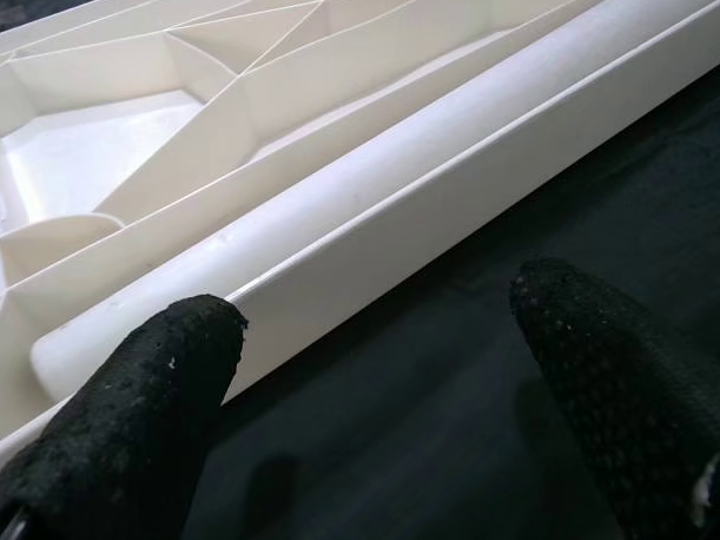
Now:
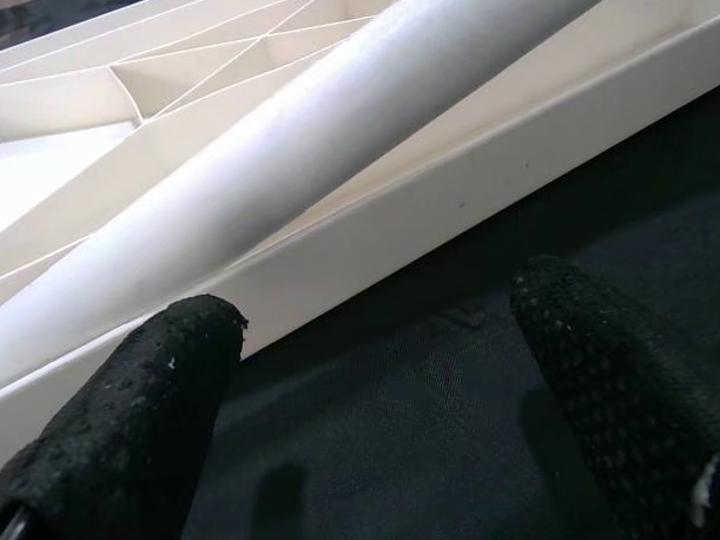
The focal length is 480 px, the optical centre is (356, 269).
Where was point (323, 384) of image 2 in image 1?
[469, 311]
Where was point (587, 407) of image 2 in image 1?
on the gripper
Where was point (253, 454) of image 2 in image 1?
[418, 374]
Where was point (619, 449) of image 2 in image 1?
on the gripper
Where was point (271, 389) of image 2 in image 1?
[418, 318]
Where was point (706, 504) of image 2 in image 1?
on the gripper
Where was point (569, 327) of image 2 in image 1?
on the gripper
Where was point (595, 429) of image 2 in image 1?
on the gripper
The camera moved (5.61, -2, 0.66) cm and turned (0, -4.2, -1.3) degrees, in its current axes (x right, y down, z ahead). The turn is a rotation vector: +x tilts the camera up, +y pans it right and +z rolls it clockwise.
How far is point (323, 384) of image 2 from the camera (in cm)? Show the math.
Match in image 1: (469, 311)
Lens distortion: small
Without the rotation = (469, 311) rotated by (0, 4.2, 1.3) degrees = (506, 315)
Disparity in x = 506 - 323 = 183 px
Pixels from centre = 506 - 356 = 150 px
Depth = (focal length × move right - pixels from centre × move ahead) / disparity = (480 × 5.61 - 150 × 0.66) / 183 = (2692.8 - 99) / 183 = 2593.8 / 183 = 14.2 cm
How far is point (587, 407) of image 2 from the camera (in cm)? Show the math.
Match in image 1: it moves with the camera, so can't triangulate
Depth by eye ≈ 7.3 cm
